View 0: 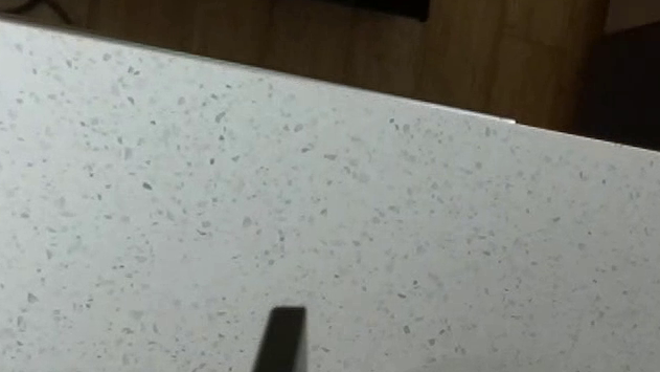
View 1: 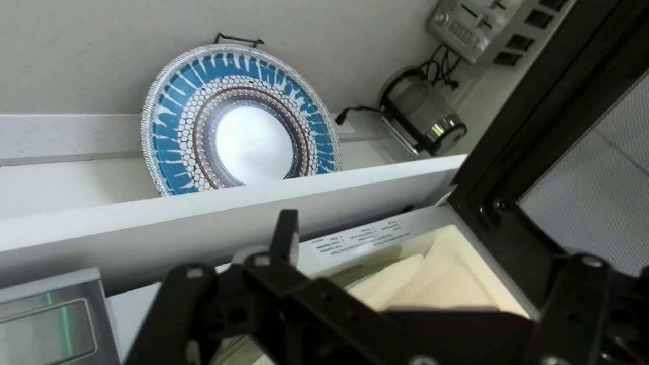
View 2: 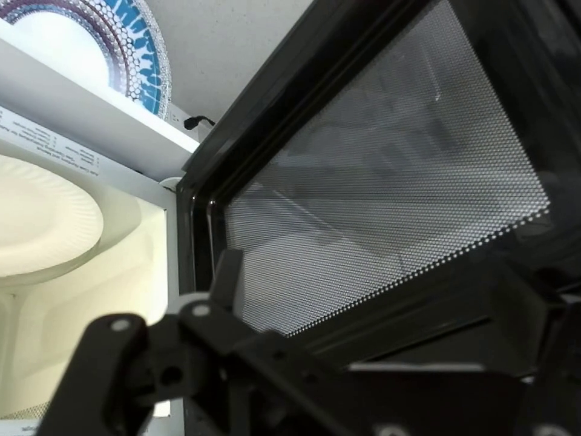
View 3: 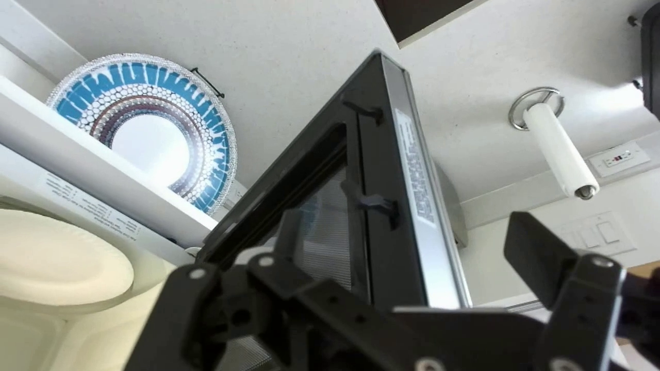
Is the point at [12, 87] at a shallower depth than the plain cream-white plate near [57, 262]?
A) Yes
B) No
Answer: A) Yes
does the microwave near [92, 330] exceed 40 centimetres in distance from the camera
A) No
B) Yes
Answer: B) Yes
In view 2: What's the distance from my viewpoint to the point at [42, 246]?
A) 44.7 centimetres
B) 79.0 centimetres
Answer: A) 44.7 centimetres
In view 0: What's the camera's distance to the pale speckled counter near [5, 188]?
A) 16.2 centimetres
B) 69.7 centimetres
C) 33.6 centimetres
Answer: C) 33.6 centimetres
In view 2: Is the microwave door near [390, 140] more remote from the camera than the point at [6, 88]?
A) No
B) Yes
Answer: A) No
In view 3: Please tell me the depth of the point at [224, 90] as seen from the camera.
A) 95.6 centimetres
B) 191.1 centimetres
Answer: A) 95.6 centimetres
